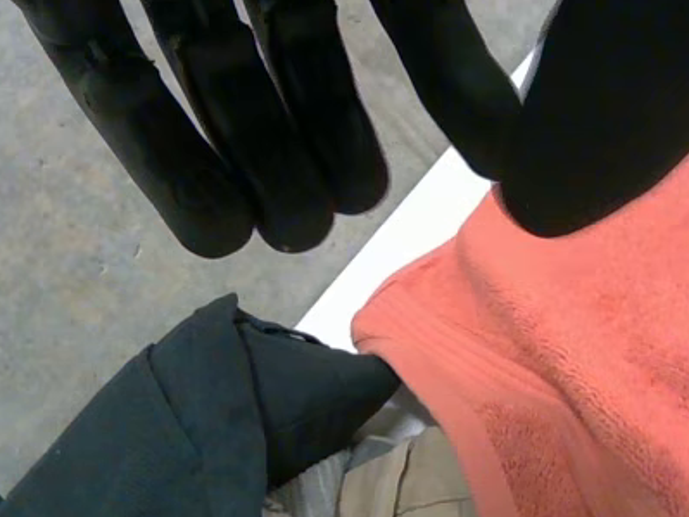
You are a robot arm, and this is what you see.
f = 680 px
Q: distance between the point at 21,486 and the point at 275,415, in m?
It comes to 0.123 metres.

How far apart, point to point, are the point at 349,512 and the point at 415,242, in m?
Estimated: 0.298 metres.

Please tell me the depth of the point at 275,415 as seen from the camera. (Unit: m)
Estimated at 0.310 metres.

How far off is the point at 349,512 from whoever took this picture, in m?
It's 0.298 metres away.

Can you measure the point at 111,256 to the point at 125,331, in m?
Looks like 0.065 metres.

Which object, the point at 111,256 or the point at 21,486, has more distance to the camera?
The point at 111,256 is farther.

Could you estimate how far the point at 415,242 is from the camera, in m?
Depth: 0.563 metres.

